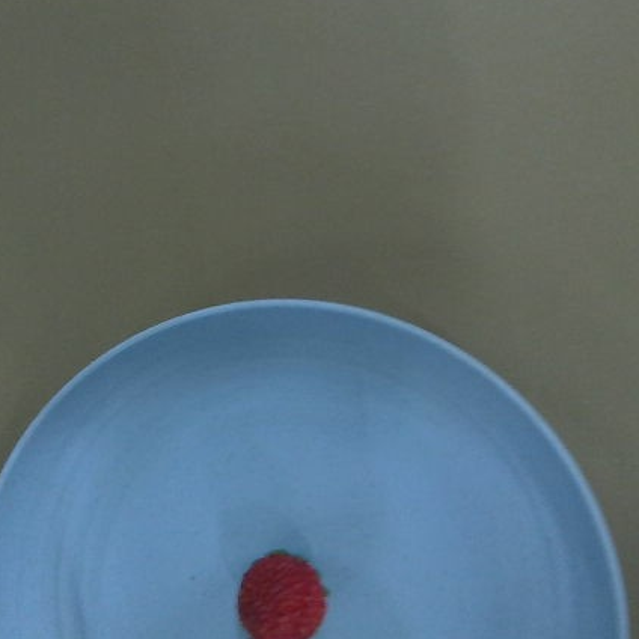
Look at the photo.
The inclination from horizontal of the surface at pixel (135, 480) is 16 degrees.
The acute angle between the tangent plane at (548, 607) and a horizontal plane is 32 degrees.
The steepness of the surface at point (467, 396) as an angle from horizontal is 38 degrees.
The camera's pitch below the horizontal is 84 degrees.
